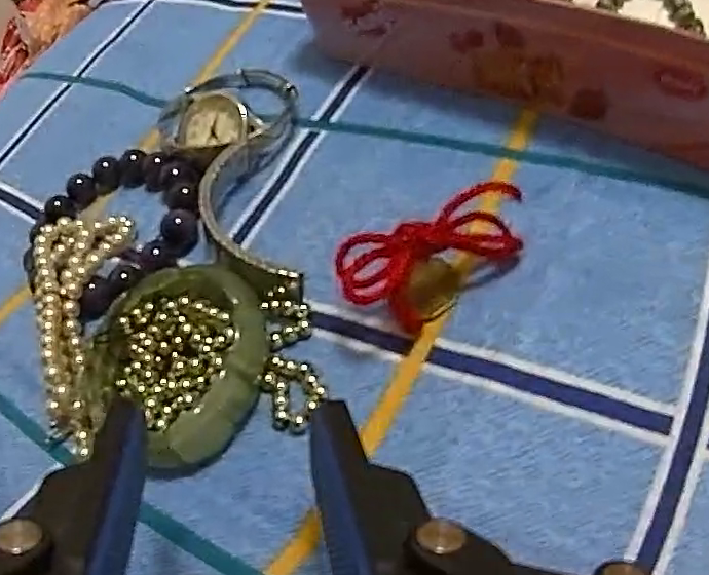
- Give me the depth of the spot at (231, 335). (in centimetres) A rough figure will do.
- approximately 18cm
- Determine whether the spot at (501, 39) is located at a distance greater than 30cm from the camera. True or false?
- false
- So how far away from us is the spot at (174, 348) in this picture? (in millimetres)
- approximately 186mm
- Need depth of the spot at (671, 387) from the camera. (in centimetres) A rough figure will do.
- approximately 15cm
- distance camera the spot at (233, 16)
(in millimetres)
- approximately 307mm
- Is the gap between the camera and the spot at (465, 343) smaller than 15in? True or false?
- true
